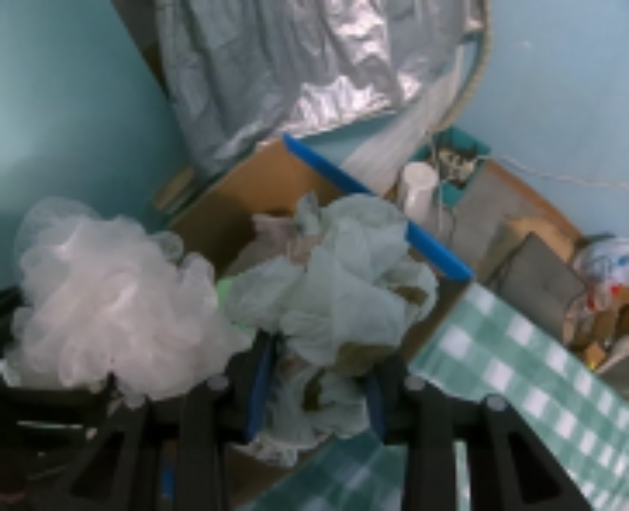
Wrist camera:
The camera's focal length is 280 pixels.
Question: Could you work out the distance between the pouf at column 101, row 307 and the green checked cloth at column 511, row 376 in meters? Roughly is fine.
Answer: roughly 0.35 metres

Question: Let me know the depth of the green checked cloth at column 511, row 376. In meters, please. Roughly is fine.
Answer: roughly 0.23 metres

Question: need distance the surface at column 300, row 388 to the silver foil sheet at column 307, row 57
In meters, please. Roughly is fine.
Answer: roughly 0.42 metres

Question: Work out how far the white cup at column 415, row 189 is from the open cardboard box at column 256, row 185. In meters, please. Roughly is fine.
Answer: roughly 0.70 metres

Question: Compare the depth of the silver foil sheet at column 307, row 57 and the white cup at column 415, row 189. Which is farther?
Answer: the white cup

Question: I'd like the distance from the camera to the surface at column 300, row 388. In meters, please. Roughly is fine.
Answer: roughly 0.10 metres

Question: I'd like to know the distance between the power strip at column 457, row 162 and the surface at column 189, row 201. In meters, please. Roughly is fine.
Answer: roughly 1.08 metres

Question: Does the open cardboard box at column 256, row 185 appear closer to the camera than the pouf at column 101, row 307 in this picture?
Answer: no

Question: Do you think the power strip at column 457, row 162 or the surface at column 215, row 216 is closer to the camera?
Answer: the surface at column 215, row 216

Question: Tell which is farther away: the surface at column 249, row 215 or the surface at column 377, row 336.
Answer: the surface at column 249, row 215

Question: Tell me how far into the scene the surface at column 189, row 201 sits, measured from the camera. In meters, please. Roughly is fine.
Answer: roughly 0.39 metres

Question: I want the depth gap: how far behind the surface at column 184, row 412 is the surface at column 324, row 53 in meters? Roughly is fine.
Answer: roughly 0.28 metres

